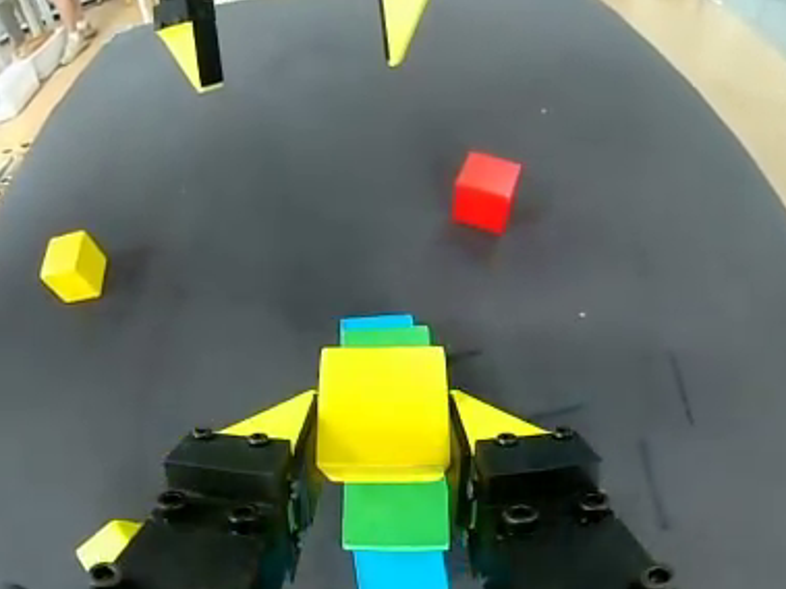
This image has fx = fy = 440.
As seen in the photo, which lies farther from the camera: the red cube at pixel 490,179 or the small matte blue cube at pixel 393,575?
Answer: The red cube
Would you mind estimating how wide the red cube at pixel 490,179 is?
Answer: 3.1cm
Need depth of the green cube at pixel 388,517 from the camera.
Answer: 10.6cm
